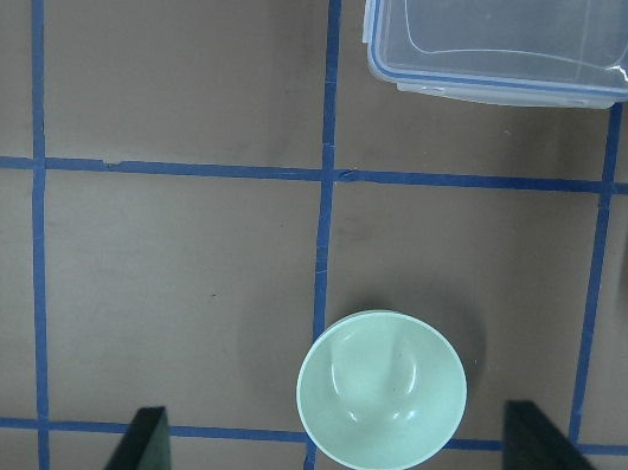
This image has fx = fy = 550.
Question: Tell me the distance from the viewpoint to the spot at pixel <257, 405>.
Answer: about 50.2 centimetres

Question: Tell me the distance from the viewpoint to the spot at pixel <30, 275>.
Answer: about 47.5 centimetres

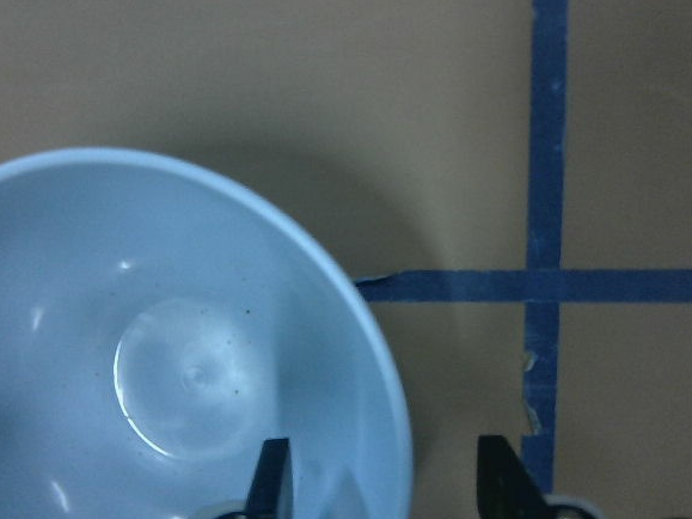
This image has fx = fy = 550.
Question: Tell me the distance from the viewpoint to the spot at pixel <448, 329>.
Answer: about 17.5 centimetres

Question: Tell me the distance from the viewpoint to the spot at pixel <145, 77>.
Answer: about 17.7 centimetres

